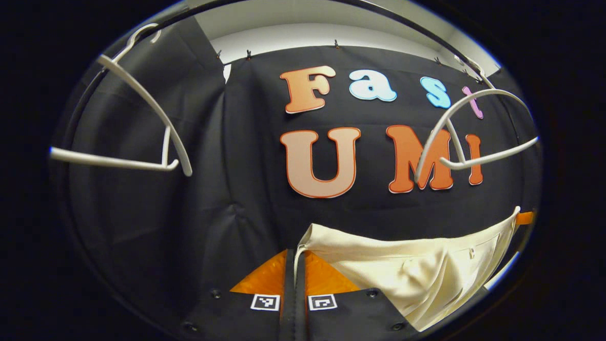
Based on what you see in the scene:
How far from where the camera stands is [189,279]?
339mm

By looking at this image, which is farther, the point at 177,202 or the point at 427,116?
the point at 427,116

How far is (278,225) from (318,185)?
291mm

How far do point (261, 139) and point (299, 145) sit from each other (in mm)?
200

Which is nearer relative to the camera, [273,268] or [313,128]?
[273,268]

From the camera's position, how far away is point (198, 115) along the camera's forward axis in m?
0.54

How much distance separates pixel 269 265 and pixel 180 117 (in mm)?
592

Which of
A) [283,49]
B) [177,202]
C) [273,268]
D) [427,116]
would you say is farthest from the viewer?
[283,49]

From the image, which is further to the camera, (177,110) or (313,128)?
(313,128)

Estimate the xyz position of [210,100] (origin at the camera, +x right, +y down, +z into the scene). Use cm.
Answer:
(-43.8, -38.8, 63.2)

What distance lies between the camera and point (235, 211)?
2.142 ft

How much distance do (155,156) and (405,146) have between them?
883 mm

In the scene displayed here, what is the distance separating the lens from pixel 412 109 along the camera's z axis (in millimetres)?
601

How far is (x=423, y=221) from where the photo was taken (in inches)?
22.55

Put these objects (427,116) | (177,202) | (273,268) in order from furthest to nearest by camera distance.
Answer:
1. (427,116)
2. (177,202)
3. (273,268)

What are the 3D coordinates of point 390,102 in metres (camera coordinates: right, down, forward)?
(0.408, -0.358, 0.624)

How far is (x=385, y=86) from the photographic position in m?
0.64

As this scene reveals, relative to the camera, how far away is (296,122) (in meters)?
0.69

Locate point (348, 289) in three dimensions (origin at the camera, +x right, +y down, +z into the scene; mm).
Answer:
(29, 81, 72)

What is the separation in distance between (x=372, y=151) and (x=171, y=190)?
0.74m

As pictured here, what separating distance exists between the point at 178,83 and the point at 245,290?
0.68m

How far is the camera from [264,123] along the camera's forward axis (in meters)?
0.74

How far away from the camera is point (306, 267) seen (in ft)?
0.34
